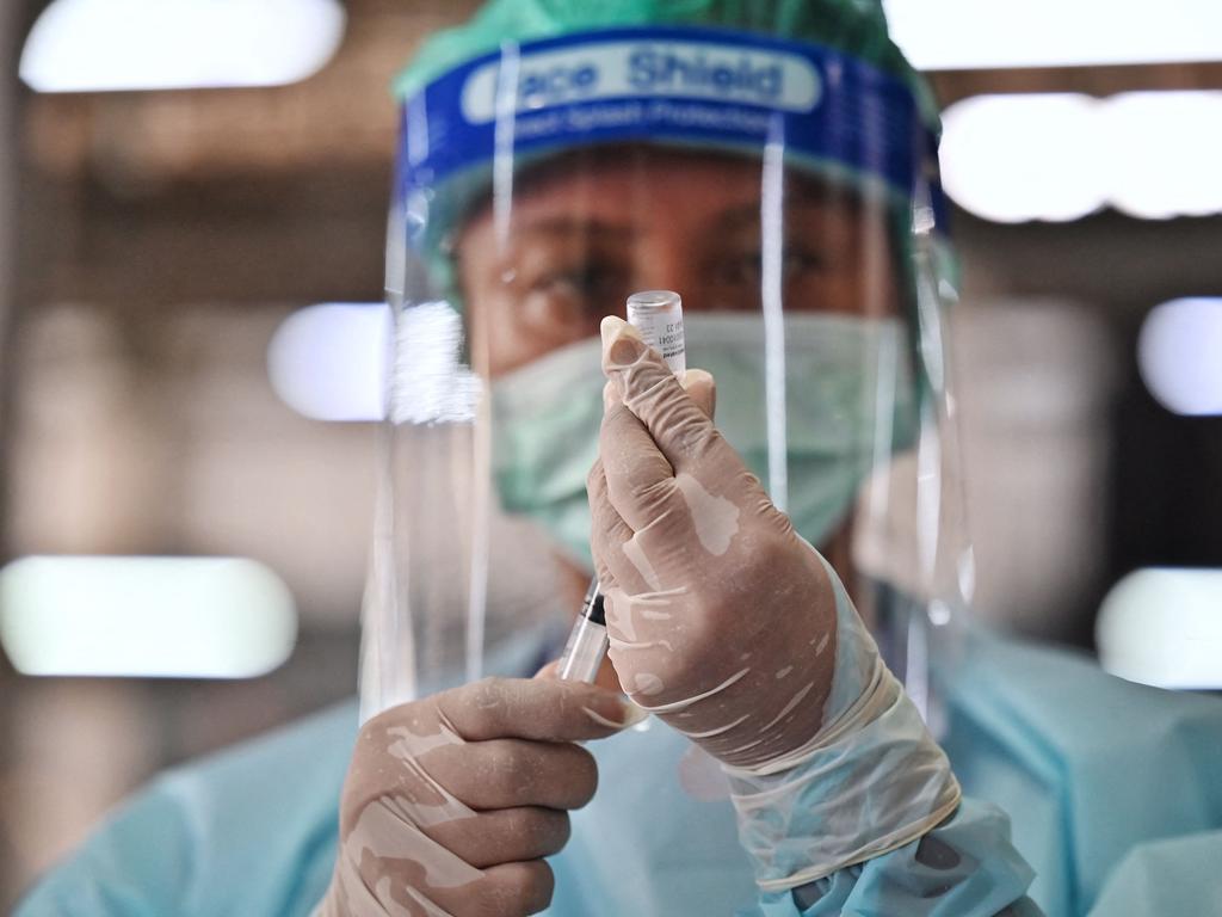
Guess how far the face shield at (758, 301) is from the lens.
57.2 centimeters.
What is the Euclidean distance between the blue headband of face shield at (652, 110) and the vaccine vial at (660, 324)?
It's about 11.5 centimeters.
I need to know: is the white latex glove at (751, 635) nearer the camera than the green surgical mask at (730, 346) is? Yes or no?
Yes
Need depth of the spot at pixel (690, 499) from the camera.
Roughly 44.8 centimeters.
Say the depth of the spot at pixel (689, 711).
It's about 44.9 centimeters away.
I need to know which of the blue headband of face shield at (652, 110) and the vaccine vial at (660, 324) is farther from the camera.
The blue headband of face shield is the farther one.
